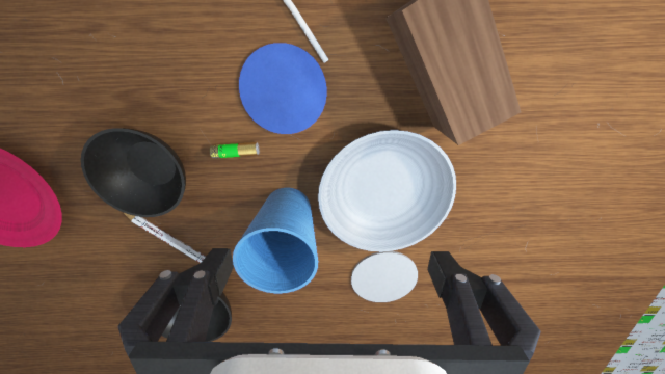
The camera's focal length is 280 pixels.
1. How far away along the pointing direction is the bowl located at (133, 171) from the gripper fingertips?
[1] 17.9cm
[2] 10.6cm
[3] 6.3cm
1
2. How far should the hand move laterally to line up with the coaster located at (383, 276)?
[1] 7.4cm to the left
[2] 7.4cm to the right
2
3. Looking at the image, how far left or right of the fingertips is the coaster located at (283, 88)?
[1] 4.9cm to the right
[2] 4.9cm to the left
2
4. Still short of the bowl located at (387, 190) after the jaws advance 10cm straight ahead?
[1] Yes
[2] No
1
5. Please say distance from gripper finger tip until the spot at (191, 95).
[1] 48.2cm
[2] 96.4cm
[3] 24.0cm
[4] 193.1cm
3
6. What forward distance along the approach axis separates the fingertips from the cup located at (277, 249)?
[1] 14.0cm
[2] 29.6cm
[3] 62.2cm
1
